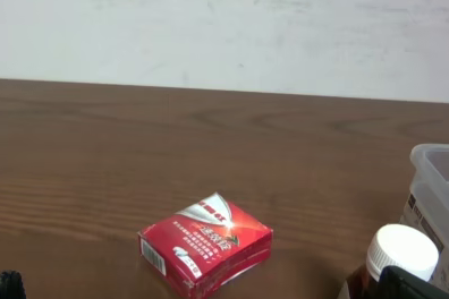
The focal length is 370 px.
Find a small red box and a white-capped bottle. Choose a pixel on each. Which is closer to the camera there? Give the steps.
Small red box: pixel (206, 246), depth ≈ 27.9 cm
White-capped bottle: pixel (404, 249), depth ≈ 18.3 cm
Compare the depths: 18.3 < 27.9
Answer: white-capped bottle
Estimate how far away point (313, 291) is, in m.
0.290
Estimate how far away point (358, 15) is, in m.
0.549
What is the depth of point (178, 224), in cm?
29.8
